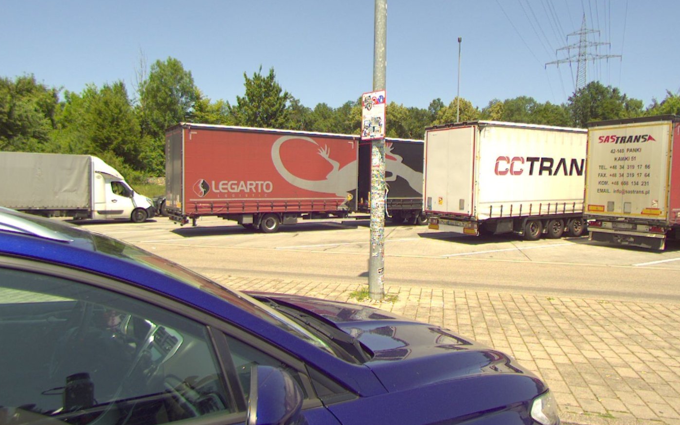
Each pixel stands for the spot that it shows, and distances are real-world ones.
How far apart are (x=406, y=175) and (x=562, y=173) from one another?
684 cm

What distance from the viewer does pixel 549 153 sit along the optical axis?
1812 cm

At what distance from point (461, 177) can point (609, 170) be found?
15.3 ft

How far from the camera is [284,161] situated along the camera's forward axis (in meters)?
19.2

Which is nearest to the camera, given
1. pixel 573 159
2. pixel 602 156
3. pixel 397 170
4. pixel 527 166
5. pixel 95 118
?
pixel 602 156

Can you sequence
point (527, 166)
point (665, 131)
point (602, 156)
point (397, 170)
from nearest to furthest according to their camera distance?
point (665, 131)
point (602, 156)
point (527, 166)
point (397, 170)

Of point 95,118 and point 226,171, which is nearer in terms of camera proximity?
point 226,171

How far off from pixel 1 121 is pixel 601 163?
130 ft

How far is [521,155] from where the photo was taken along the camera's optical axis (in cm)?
1729

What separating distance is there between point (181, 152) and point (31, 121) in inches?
1160

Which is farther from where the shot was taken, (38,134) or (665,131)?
(38,134)

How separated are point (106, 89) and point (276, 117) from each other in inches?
570

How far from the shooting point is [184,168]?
1702cm

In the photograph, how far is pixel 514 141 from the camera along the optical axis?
55.8ft

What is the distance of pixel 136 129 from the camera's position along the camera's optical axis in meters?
39.1

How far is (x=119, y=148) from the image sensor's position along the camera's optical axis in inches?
1424

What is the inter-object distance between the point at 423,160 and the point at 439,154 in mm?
778

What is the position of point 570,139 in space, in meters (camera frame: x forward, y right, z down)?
(18.82, 8.82, -2.70)

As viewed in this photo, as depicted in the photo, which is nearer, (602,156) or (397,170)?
(602,156)

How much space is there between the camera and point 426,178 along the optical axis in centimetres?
1787

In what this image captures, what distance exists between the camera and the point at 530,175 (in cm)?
1768

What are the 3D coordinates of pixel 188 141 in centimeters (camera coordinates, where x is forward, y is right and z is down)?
(1704, -553, -248)

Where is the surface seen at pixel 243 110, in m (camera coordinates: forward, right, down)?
(46.19, -9.44, -9.56)
